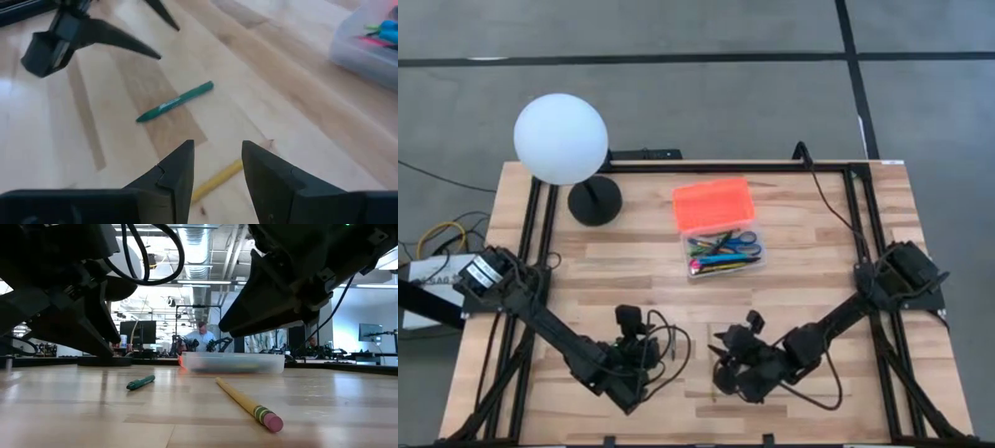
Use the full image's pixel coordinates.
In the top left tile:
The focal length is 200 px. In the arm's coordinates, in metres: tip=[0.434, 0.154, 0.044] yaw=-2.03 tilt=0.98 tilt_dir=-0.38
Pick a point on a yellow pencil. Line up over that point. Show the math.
Yellow pencil: at (216, 180)
Going straight down, the gripper lands at: (221, 181)
Error right in the image ≈ -0.004 m
Error up in the image ≈ 0.001 m
Image right, in the arm's axes = (cos(yaw), sin(yaw)) = (cos(-2.03), sin(-2.03)) = (-0.443, -0.896)
Image up, in the arm's axes = (-sin(yaw), cos(yaw)) = (0.896, -0.443)
Move = error right · image right + error up · image up = -0.004 · (-0.443, -0.896) + 0.001 · (0.896, -0.443) = (0.003, 0.003) m
Goal = tip + move = (0.434, 0.154) + (0.003, 0.003) = (0.437, 0.157) m
Length of the move = √(0.003² + 0.003²) = 0.004 m
Lined up to begin with (within 0.02 m)? 0.004 < 0.02, so yes
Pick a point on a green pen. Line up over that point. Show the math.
Green pen: at (175, 101)
Going straight down, the gripper lands at: (221, 181)
Error right in the image ≈ -0.042 m
Error up in the image ≈ 0.083 m
Image right, in the arm's axes = (cos(yaw), sin(yaw)) = (cos(-2.03), sin(-2.03)) = (-0.443, -0.896)
Image up, in the arm's axes = (-sin(yaw), cos(yaw)) = (0.896, -0.443)
Move = error right · image right + error up · image up = -0.042 · (-0.443, -0.896) + 0.083 · (0.896, -0.443) = (0.093, 0.001) m
Goal = tip + move = (0.434, 0.154) + (0.093, 0.001) = (0.527, 0.155) m
Length of the move = √(0.093² + 0.001²) = 0.093 m
Lined up to begin with (within 0.02 m)? 0.093 ≥ 0.02, so no
